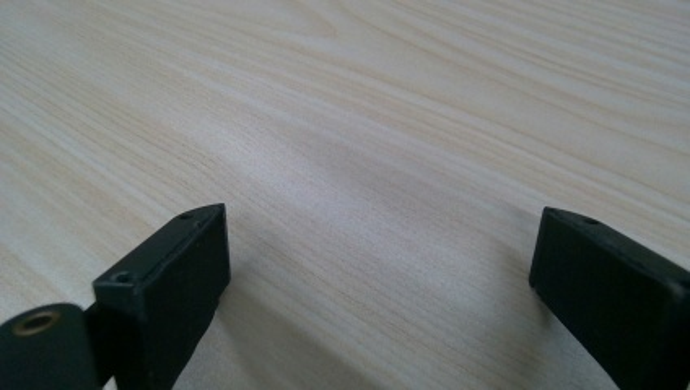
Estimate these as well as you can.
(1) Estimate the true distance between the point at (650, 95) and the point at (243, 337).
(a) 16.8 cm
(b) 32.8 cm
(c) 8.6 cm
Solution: a
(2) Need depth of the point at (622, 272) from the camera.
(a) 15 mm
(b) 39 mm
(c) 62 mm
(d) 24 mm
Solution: c
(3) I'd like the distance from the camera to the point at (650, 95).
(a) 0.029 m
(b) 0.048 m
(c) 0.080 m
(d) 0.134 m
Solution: d
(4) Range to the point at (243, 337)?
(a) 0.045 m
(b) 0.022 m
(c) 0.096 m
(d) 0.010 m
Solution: c
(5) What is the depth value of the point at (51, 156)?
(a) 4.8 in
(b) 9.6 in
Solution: a
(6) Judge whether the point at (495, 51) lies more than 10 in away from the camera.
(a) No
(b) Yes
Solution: a
